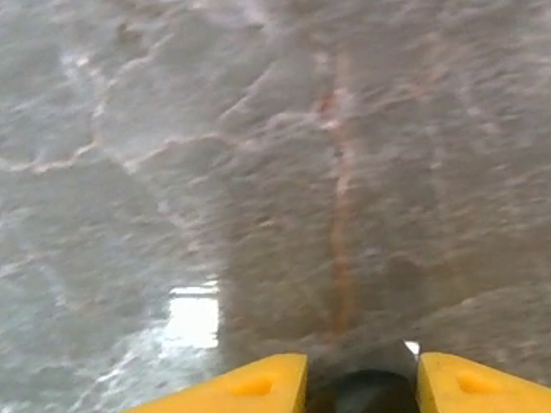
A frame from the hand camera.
**Question:** Pixel (x=55, y=335) is how far from the camera? Measure in cm.
**Answer:** 10.4 cm

**Question:** From where this photo was taken, how far away is pixel (x=347, y=188)? Measure in cm.
**Answer:** 8.4 cm

**Question:** How much more remote from the camera is pixel (x=2, y=361) than pixel (x=170, y=42)? Measure in cm.
**Answer:** 2.7 cm

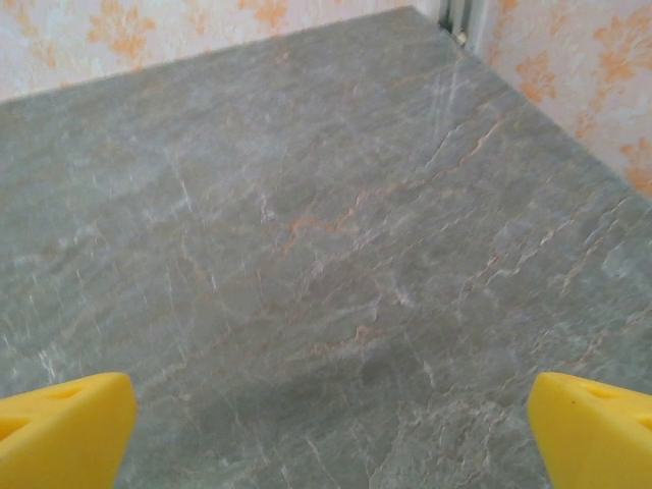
**Question:** Pixel (x=403, y=99) is how far from the camera? Measure in cm.
**Answer:** 32.7 cm

**Question:** From where this photo was taken, how far away is pixel (x=32, y=276)? Measure in cm.
**Answer:** 24.1 cm

**Question:** How much more remote from the camera is pixel (x=108, y=174) than pixel (x=439, y=446)? Measure in cm.
**Answer:** 12.9 cm

